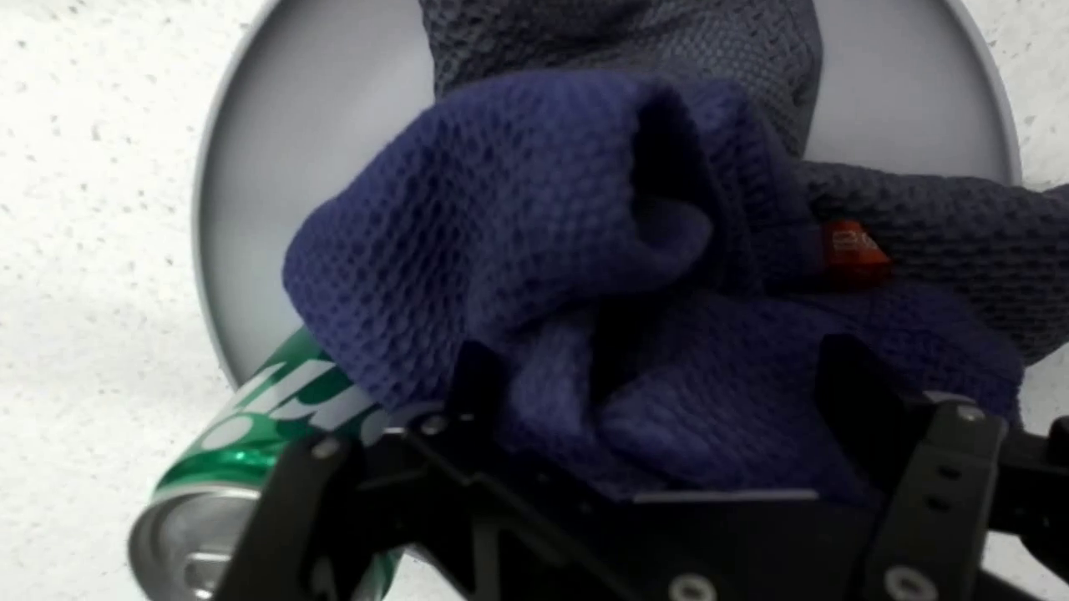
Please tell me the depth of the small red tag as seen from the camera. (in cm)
16.7 cm

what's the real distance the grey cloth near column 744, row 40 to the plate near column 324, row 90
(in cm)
12.4 cm

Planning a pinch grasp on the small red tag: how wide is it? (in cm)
1.7 cm

